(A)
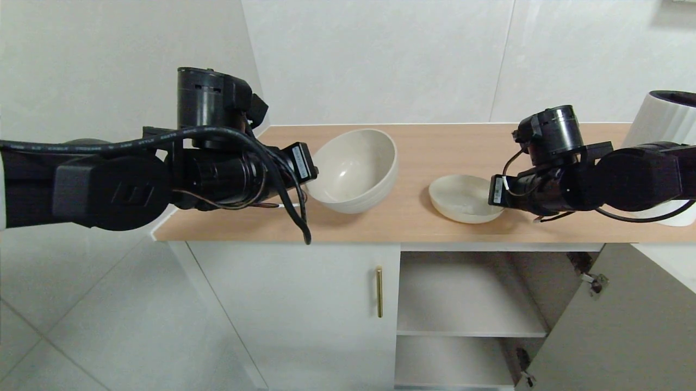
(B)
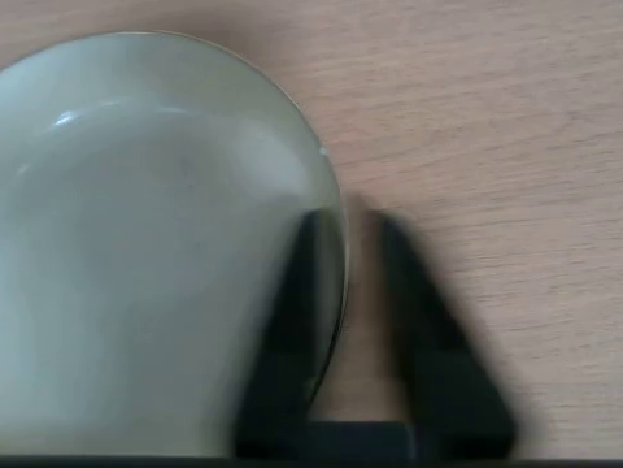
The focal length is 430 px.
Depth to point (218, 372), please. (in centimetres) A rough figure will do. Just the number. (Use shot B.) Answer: 14
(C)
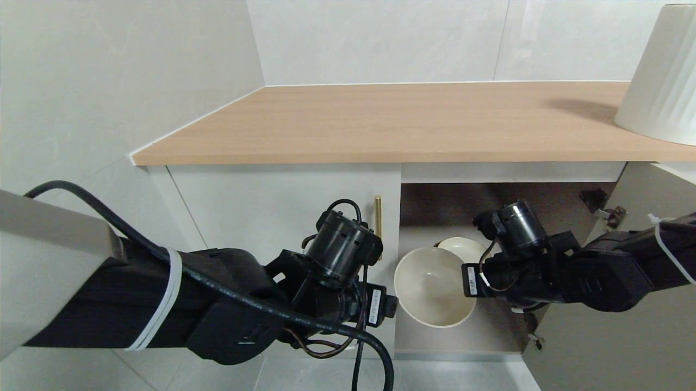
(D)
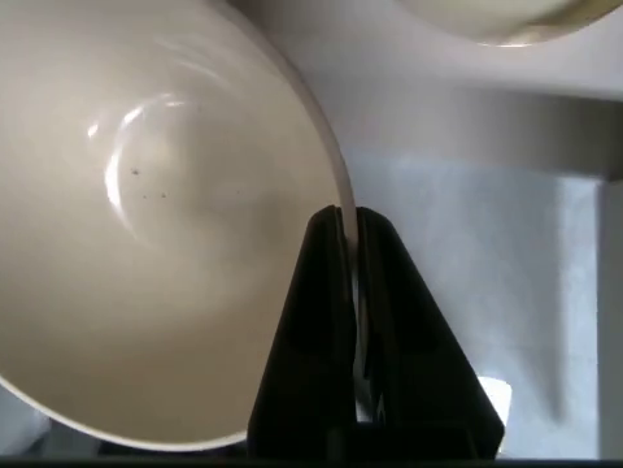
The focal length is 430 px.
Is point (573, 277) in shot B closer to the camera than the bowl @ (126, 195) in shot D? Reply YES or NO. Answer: YES
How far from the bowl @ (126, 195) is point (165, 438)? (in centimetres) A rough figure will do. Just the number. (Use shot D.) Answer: 9
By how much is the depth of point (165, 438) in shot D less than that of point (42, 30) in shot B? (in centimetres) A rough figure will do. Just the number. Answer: 5
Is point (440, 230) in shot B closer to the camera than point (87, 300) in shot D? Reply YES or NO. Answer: YES
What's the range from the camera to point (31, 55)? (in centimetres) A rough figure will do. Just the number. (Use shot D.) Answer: 14
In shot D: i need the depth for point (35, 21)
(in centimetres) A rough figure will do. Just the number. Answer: 13
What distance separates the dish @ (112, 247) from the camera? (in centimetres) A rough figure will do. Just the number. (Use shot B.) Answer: 15
